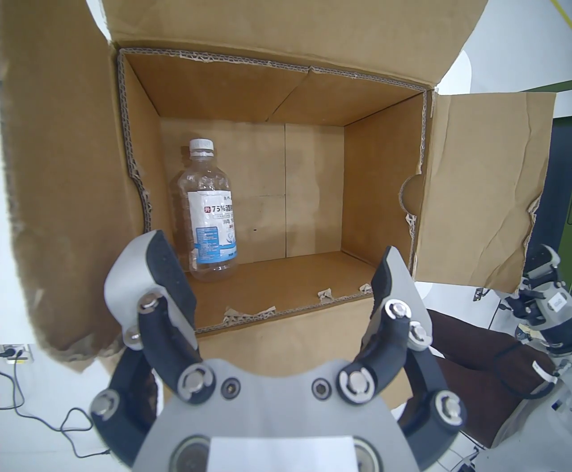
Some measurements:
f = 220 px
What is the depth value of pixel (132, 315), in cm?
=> 8.4 centimetres or so.
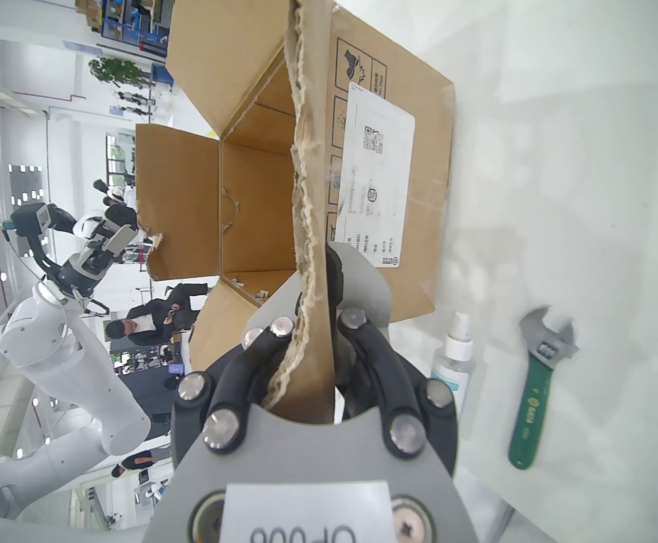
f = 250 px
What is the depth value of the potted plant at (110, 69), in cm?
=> 428.1 centimetres or so.
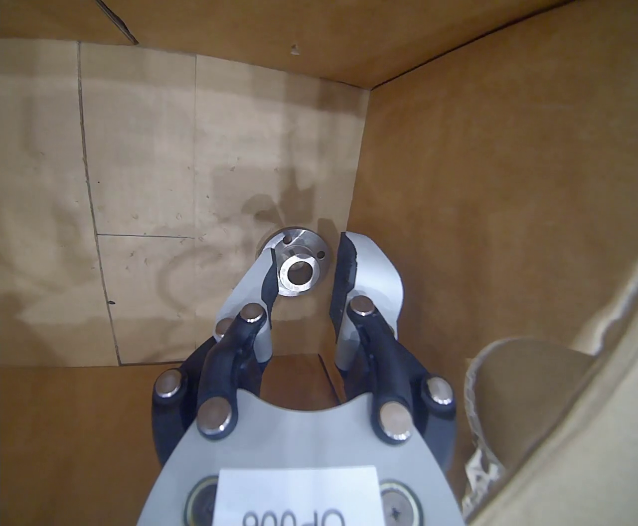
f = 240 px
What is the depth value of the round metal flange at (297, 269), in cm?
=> 18.7 centimetres or so.
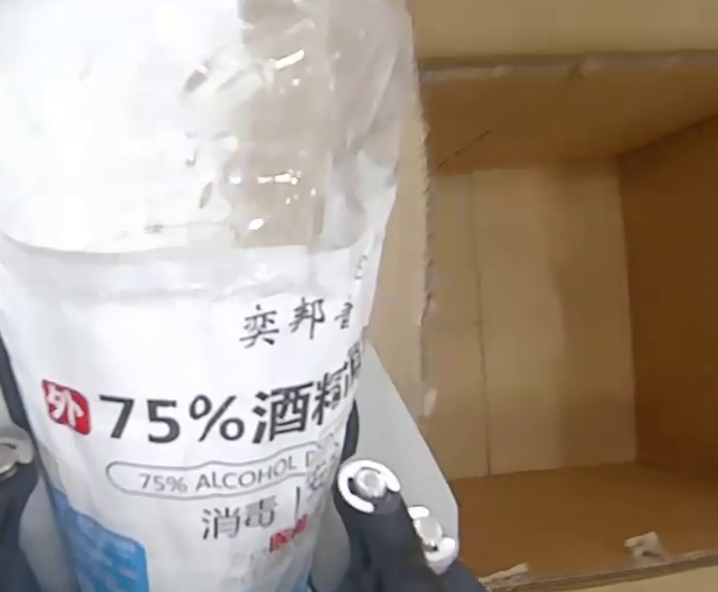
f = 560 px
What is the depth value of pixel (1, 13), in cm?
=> 5.8 centimetres or so.
